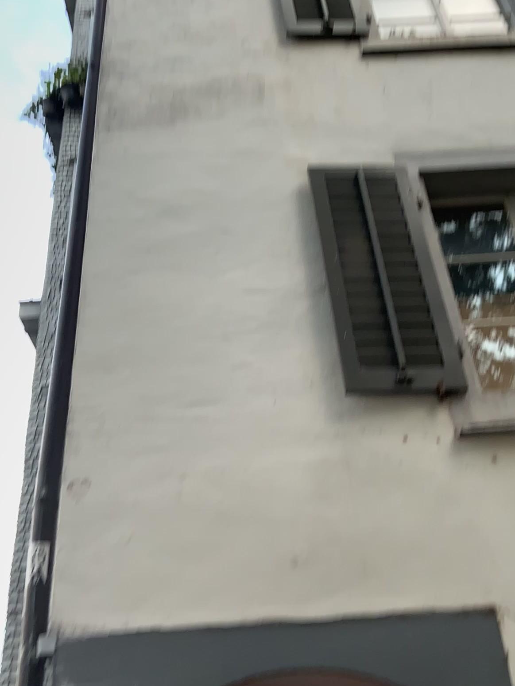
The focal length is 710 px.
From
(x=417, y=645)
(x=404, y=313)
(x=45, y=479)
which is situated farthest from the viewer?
(x=404, y=313)

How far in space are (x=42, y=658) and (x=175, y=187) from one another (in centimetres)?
235

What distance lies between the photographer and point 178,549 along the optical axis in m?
2.81

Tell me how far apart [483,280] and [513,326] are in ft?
3.99

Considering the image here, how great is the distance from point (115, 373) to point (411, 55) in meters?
2.79

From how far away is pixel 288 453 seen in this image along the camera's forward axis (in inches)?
118

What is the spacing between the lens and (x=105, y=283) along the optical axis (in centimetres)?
352

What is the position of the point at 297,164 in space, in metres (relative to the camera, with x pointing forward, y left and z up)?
(3.87, -0.22, 0.98)

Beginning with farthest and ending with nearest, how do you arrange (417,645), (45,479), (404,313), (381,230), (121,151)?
(121,151) > (381,230) > (404,313) > (45,479) > (417,645)

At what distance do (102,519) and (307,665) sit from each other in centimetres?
97

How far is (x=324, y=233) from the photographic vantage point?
3.61m

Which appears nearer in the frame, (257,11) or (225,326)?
(225,326)

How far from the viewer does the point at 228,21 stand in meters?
4.62

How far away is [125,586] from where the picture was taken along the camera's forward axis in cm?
275

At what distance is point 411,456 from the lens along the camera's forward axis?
3.00 meters

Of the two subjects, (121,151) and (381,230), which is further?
(121,151)

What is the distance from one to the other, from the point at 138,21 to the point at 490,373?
324 centimetres

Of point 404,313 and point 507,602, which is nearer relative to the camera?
point 507,602

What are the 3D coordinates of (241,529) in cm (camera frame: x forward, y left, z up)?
(285, 6, -74)

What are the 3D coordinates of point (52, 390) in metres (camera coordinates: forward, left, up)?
(3.31, 0.96, -0.22)

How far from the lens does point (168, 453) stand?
3.02 meters

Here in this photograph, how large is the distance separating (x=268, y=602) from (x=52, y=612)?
2.72 feet

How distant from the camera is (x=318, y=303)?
3.41 meters
